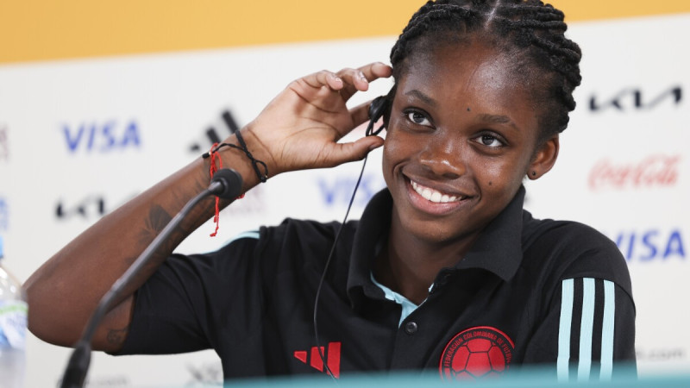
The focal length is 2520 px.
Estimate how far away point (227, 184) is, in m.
1.966
